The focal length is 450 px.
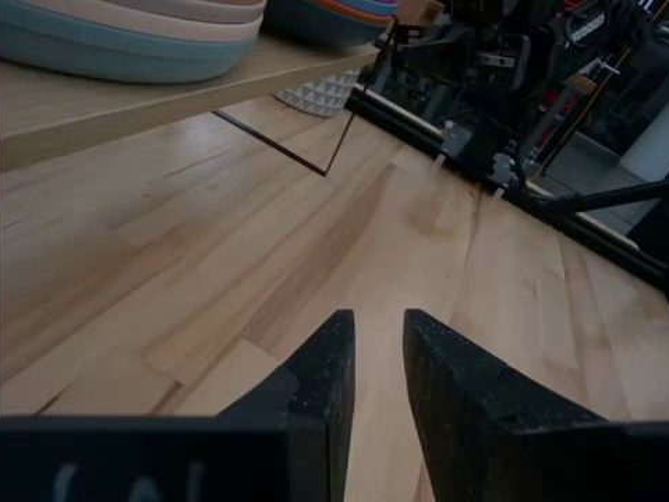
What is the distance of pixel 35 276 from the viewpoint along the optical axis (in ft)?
0.851

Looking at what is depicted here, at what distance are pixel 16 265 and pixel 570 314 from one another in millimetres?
522

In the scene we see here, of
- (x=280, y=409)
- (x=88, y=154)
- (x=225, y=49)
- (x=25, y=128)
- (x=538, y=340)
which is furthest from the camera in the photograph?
(x=538, y=340)

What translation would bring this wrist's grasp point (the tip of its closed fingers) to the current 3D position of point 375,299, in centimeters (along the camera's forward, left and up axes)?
(26.8, -2.2, -2.0)

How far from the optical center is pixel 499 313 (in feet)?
1.458

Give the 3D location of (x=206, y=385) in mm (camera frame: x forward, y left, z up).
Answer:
(250, 71, -75)

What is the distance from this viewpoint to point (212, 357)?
0.873ft

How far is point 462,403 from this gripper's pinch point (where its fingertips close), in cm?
4.1

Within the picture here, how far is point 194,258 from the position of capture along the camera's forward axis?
1.066 feet

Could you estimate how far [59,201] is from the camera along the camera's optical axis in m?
0.314

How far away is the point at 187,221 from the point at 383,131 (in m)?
0.458

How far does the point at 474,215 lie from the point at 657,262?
0.363 m

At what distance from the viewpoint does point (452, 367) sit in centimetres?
7.4

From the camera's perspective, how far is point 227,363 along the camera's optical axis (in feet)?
0.878

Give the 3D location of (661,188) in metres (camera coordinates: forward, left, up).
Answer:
(0.653, -0.485, 0.092)

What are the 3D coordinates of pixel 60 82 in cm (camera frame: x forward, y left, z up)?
(14.3, 8.6, 5.3)

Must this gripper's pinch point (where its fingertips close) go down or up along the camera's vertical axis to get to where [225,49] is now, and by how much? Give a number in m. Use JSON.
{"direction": "up", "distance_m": 0.100}

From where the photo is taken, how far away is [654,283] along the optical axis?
70.8 centimetres

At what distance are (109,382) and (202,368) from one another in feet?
0.159

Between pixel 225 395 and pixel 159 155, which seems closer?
pixel 225 395

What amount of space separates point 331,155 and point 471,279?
0.233 meters

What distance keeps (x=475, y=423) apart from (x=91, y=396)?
0.214 meters

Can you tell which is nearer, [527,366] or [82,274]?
[82,274]

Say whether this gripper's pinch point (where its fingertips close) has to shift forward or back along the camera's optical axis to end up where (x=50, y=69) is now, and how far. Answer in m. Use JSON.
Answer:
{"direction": "forward", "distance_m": 0.035}

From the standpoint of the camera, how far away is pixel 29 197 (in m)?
0.306

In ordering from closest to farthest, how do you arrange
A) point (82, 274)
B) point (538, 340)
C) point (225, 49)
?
point (225, 49), point (82, 274), point (538, 340)
